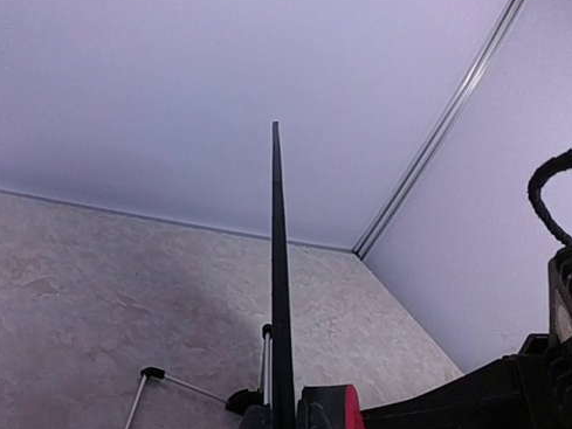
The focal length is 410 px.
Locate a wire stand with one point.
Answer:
[129, 421]

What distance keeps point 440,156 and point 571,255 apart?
0.991 m

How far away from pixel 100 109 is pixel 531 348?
0.608 m

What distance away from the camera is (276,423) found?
90mm

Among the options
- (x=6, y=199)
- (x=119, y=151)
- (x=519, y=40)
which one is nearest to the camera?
(x=6, y=199)

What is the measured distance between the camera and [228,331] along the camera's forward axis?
55.0 centimetres

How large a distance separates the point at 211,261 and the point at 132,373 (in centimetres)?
29.9

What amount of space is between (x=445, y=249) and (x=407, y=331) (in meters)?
0.245

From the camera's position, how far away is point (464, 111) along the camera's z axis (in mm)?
974

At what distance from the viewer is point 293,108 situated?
0.754 m

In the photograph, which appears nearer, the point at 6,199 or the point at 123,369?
the point at 123,369

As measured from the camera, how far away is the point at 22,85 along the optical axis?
0.481 m

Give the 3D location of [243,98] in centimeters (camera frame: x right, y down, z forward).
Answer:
(-7.2, -19.8, 68.9)

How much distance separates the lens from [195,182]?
73.8cm

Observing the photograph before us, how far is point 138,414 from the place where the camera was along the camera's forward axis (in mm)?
360

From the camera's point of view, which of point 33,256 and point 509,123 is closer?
point 33,256

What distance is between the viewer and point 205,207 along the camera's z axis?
78.0cm

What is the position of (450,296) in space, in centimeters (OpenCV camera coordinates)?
(39.7, 19.6, 92.8)
